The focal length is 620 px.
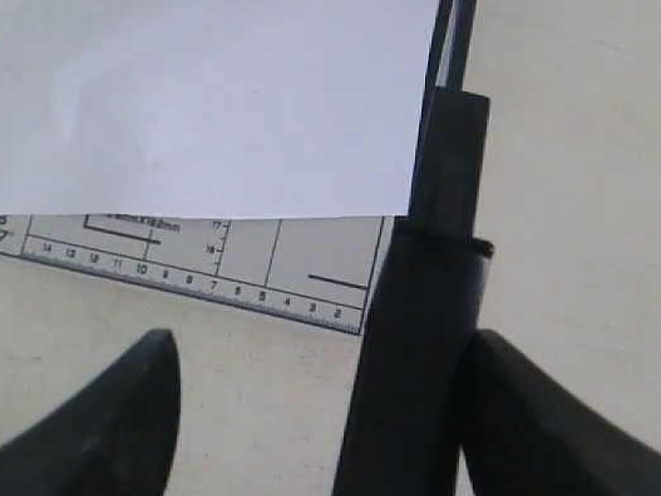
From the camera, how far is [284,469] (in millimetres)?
274

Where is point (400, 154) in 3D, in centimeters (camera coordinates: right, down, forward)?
(2.8, -3.7, 24.1)

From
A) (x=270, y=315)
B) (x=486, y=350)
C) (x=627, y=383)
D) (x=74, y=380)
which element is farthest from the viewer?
(x=74, y=380)

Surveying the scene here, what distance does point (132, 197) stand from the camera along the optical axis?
24.5 centimetres

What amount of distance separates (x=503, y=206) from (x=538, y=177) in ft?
0.066

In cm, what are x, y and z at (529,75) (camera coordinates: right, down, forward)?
(9.0, -7.8, 27.9)

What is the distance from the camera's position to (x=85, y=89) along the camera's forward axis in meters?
0.255

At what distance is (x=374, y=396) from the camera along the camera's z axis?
10.9 cm

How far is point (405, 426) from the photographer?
0.107 meters

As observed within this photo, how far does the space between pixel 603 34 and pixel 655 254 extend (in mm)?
101

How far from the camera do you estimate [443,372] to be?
0.110 m

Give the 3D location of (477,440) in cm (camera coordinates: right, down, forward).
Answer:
(2.5, 3.3, 11.0)

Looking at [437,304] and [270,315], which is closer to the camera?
[437,304]

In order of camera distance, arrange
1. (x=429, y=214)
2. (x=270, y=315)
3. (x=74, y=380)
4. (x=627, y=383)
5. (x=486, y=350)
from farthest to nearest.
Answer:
(x=74, y=380)
(x=627, y=383)
(x=270, y=315)
(x=429, y=214)
(x=486, y=350)

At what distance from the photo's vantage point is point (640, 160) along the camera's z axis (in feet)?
0.890

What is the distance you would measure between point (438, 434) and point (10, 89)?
23.5 centimetres

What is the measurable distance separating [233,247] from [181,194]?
0.030 metres

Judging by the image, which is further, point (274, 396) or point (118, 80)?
point (274, 396)

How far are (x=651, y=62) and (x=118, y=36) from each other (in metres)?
0.233

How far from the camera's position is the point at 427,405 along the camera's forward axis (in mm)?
108

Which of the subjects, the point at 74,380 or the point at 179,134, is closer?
the point at 179,134

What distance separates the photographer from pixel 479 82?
28.0 centimetres

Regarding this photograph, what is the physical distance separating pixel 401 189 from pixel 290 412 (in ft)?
0.363
